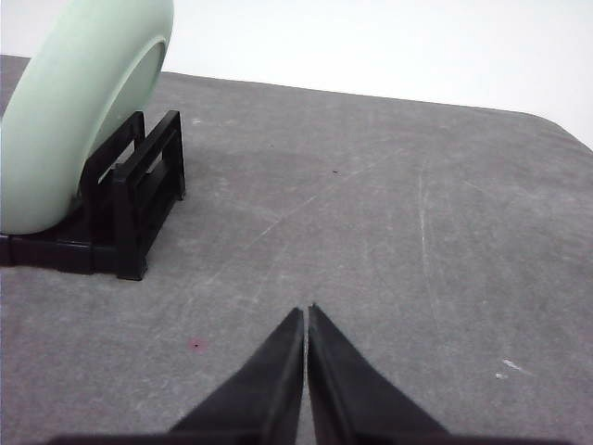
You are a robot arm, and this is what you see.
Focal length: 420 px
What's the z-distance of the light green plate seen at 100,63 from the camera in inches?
8.2 inches
